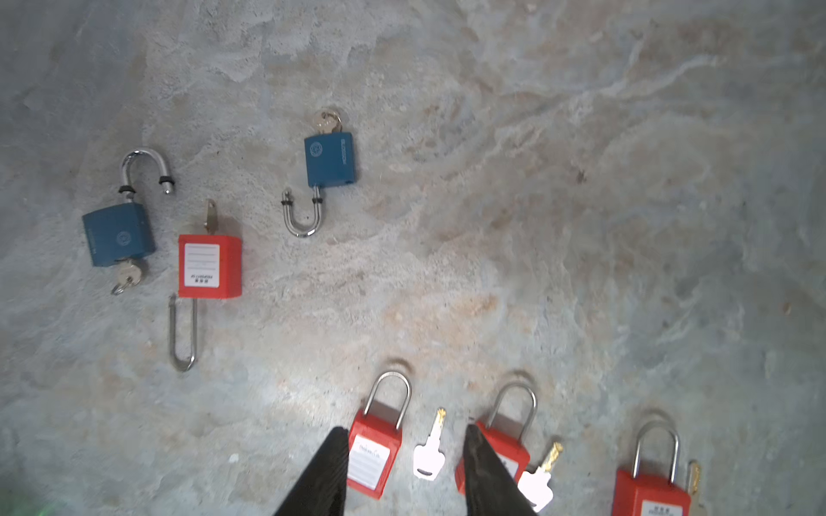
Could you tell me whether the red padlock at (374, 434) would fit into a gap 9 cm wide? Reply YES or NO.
YES
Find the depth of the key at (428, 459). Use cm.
about 23.3 cm
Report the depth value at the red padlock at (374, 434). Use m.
about 0.215 m
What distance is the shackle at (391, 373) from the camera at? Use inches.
about 9.1 in
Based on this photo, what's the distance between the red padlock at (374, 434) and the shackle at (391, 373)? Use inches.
about 1.7 in
